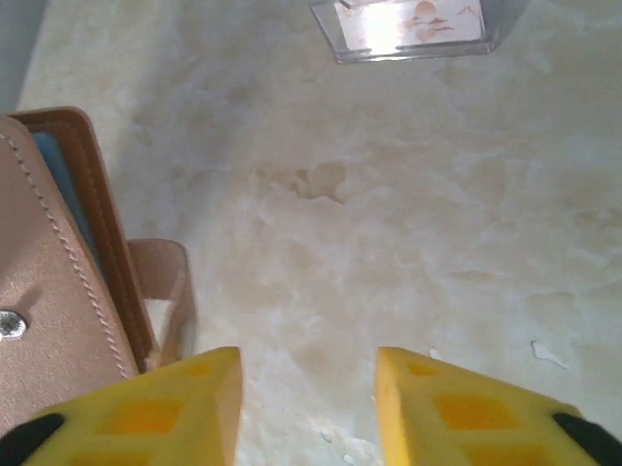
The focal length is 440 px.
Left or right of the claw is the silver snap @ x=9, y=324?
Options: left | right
left
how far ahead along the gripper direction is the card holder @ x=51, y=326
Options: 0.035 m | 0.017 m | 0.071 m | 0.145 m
0.017 m
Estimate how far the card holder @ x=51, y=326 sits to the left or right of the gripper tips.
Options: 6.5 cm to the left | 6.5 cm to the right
6.5 cm to the left
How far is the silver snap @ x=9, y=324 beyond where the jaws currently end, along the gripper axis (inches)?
0.7 in
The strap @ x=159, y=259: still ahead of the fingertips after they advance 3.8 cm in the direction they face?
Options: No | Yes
Yes
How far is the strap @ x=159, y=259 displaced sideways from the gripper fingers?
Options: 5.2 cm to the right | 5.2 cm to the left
5.2 cm to the left
